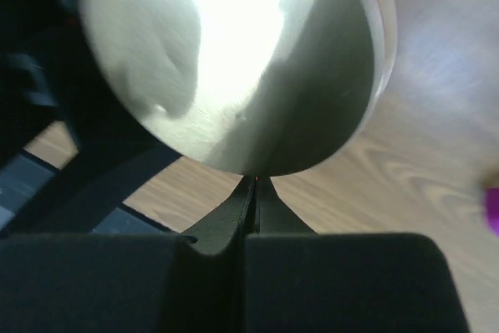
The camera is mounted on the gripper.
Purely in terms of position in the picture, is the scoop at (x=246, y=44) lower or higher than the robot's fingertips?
higher
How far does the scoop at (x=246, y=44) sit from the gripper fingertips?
8.0 cm
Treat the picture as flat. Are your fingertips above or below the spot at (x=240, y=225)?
above
